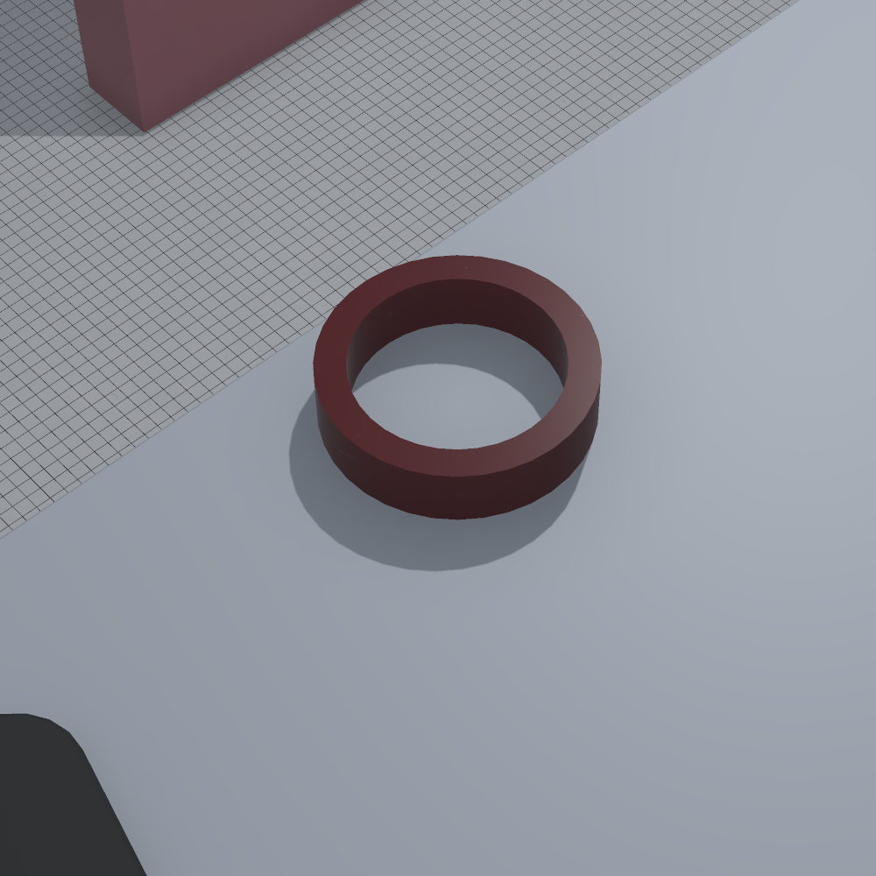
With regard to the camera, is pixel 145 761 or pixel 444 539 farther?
pixel 444 539

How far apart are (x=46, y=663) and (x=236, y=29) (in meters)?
1.10

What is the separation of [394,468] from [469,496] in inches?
1.05

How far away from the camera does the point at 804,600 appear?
729mm

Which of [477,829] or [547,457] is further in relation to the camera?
[547,457]

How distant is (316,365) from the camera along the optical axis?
0.76 metres

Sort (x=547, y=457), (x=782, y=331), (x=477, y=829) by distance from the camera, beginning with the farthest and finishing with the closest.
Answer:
1. (x=782, y=331)
2. (x=547, y=457)
3. (x=477, y=829)

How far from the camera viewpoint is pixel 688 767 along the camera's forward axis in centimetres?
69.1

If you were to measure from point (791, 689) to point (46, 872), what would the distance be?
238 mm

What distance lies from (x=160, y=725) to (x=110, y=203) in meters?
1.05

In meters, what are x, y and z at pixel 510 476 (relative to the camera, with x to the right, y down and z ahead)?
(0.024, 0.013, 0.737)

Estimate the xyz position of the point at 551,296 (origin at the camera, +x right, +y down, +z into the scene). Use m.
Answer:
(0.040, -0.049, 0.780)

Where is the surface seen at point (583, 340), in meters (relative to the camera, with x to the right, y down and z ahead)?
(0.050, -0.034, 0.767)

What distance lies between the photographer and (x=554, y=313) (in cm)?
77.5

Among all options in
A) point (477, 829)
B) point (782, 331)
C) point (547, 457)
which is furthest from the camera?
point (782, 331)

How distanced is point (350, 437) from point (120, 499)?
0.08m

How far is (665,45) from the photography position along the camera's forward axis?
180.6 cm

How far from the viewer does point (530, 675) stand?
71.3 centimetres

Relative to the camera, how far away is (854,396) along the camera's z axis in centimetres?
78.1

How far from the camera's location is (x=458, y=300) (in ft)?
2.61

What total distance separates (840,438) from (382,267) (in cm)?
91.8

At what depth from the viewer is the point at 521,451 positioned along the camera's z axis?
2.422 ft
